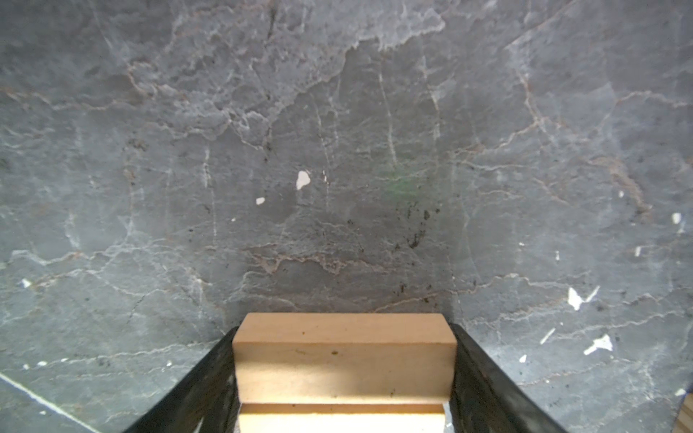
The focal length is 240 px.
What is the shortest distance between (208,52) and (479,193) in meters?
0.097

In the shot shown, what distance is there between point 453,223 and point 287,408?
8.5cm

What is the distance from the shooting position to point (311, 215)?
8.6cm

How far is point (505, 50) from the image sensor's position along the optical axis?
0.074m

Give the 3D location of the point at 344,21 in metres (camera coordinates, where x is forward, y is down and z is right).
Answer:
(0.073, -0.051, -0.001)

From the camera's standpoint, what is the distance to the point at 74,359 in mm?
99

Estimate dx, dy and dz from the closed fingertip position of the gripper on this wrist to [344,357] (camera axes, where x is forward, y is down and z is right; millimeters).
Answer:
(-13, -3, 0)

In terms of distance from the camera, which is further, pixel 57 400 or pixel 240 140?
pixel 57 400

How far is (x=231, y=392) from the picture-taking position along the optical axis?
0.279 feet

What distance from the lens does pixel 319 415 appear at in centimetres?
8.6

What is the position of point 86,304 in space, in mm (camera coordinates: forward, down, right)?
(94, 36, -100)

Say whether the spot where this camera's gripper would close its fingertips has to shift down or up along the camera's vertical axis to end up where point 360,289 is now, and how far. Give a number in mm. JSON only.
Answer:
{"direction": "up", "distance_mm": 21}

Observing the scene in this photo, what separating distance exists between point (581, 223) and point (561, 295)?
0.027 metres

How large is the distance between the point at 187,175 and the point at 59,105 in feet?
0.142

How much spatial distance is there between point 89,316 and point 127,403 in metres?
0.040

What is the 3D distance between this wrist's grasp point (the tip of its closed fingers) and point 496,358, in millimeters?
63

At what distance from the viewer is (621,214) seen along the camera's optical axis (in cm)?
8.6

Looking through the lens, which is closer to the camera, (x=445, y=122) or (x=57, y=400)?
(x=445, y=122)

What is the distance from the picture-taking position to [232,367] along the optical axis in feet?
0.275

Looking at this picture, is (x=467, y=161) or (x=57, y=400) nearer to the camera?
(x=467, y=161)

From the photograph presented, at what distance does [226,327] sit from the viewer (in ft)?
0.314

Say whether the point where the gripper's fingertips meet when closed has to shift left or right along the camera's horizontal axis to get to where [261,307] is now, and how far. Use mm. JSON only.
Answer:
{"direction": "left", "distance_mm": 32}

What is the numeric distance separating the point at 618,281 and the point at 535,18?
94mm

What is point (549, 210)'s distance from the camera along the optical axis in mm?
86

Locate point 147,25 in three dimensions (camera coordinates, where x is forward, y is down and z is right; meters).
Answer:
(0.073, -0.050, -0.060)
